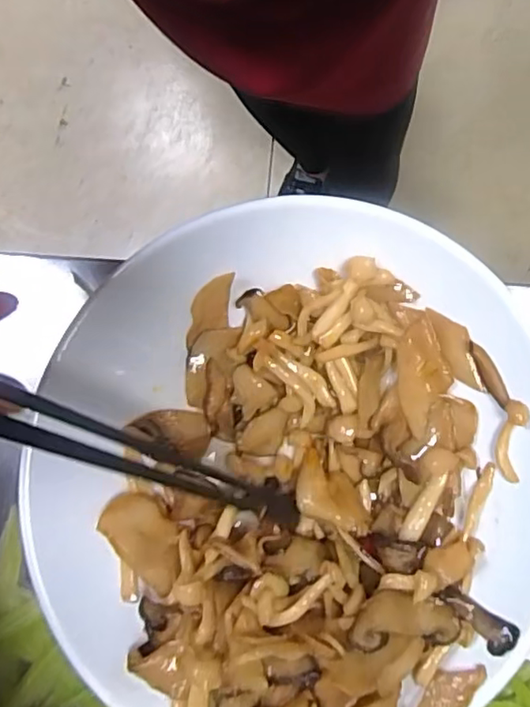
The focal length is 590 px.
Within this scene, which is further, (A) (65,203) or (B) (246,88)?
(A) (65,203)

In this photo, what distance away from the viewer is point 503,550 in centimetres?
23.4

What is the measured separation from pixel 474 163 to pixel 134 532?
100.8 centimetres

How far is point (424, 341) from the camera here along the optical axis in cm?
24.9

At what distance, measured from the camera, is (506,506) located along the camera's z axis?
236mm

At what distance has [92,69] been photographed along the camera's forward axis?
1141 millimetres

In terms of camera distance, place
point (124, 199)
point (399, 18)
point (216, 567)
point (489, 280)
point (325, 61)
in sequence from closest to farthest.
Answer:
point (489, 280) < point (216, 567) < point (399, 18) < point (325, 61) < point (124, 199)

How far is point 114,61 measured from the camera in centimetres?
114.1

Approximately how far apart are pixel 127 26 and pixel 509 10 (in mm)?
740

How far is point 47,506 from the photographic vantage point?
25.5 centimetres

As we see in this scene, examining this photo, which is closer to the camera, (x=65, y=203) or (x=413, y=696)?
(x=413, y=696)

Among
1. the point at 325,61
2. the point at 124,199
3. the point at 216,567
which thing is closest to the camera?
the point at 216,567

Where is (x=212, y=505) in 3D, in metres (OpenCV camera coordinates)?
(-0.020, 0.062, 0.266)

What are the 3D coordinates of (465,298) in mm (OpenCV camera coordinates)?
(83, -23, 235)

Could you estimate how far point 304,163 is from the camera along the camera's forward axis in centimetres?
98.5

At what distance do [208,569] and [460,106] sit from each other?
1.041 metres

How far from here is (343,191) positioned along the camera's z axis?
950 mm

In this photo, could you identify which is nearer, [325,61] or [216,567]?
[216,567]

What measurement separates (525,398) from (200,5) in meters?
0.482

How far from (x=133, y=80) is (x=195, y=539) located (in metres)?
1.090

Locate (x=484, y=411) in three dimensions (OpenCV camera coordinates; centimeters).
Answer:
(9.2, 2.4, 24.3)

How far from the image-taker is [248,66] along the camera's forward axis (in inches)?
23.24

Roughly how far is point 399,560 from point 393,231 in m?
0.132
